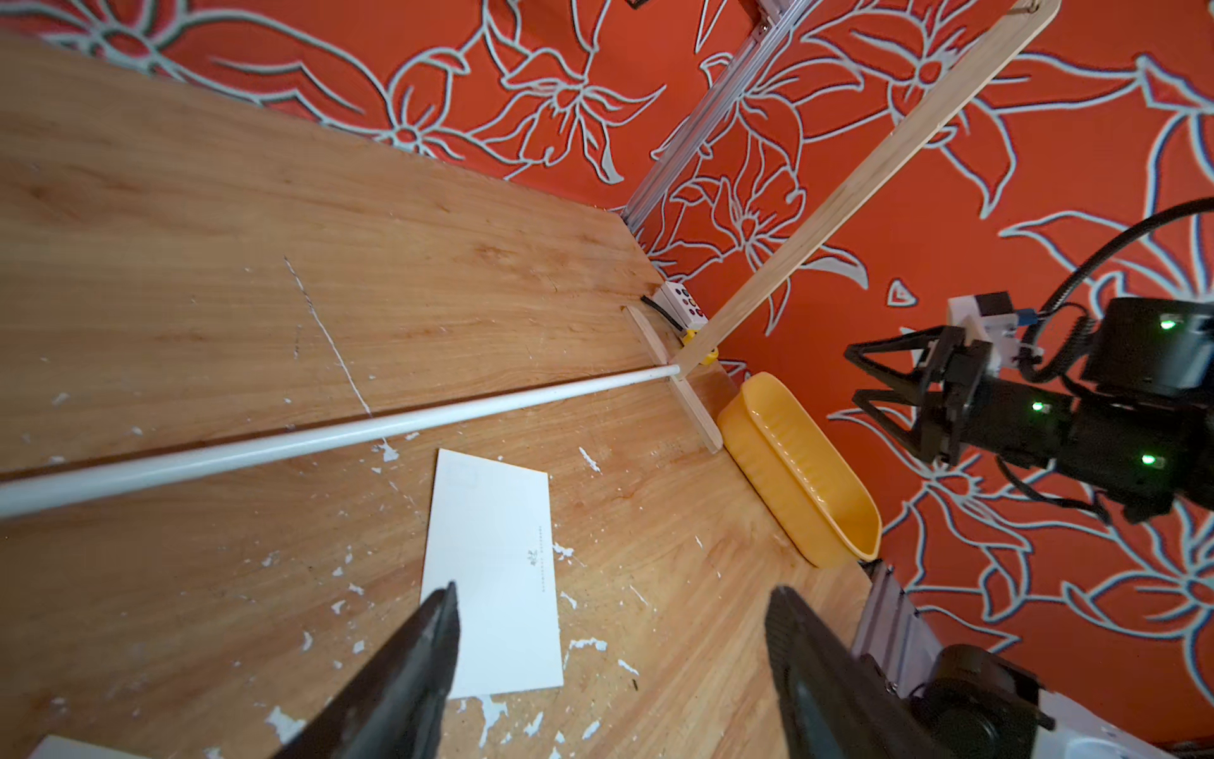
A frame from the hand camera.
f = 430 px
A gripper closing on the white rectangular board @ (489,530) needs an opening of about nine centimetres.
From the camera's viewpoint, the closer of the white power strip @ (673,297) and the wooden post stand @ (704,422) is the wooden post stand.
